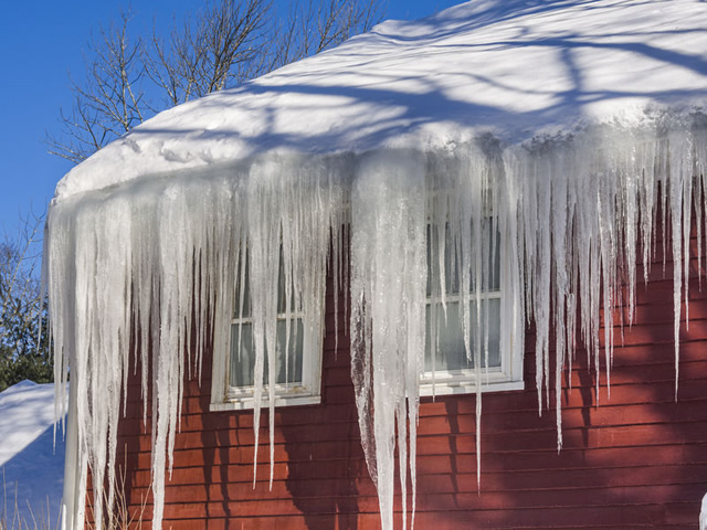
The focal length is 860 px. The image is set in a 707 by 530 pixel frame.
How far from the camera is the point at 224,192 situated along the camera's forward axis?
4.96 m

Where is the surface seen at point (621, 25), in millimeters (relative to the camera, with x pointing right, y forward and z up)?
(1738, 5559, 1552)

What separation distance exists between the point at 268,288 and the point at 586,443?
2.08m

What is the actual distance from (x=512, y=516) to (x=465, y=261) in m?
1.64

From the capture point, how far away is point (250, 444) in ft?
19.6

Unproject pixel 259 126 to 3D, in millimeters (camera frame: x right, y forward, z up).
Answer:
(-558, 5062, 819)

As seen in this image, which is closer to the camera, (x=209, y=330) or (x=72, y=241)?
(x=72, y=241)

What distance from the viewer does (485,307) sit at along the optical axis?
5.27 m

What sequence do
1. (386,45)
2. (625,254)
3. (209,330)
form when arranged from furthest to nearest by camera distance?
(386,45), (209,330), (625,254)

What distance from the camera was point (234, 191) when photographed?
4934 millimetres

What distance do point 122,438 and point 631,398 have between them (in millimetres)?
3789

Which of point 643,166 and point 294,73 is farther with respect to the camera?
point 294,73

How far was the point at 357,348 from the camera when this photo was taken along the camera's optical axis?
5176 millimetres

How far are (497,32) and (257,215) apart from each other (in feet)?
9.29

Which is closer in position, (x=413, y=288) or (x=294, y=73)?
(x=413, y=288)

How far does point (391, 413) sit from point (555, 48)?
2427 mm

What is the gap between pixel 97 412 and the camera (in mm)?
5590

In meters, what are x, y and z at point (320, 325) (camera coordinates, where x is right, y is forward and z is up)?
(-0.23, 5.93, -0.42)

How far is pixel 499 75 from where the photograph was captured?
4.88m

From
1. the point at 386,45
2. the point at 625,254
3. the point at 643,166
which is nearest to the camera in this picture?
the point at 643,166

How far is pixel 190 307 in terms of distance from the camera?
18.5ft

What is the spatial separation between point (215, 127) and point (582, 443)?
2906 millimetres

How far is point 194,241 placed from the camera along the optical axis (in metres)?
5.27
